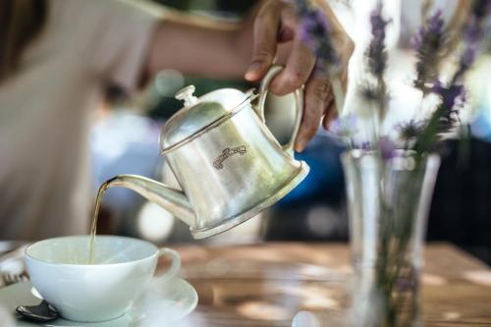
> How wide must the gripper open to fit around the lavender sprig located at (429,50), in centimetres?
roughly 1.8 cm
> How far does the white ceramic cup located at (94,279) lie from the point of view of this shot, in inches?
roughly 34.4 in
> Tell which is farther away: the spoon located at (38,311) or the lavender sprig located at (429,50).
the spoon
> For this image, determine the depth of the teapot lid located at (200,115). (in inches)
roughly 34.2 in
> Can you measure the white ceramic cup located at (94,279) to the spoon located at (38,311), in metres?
roughly 0.060 m
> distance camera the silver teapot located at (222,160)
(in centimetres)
roughly 88.0 cm
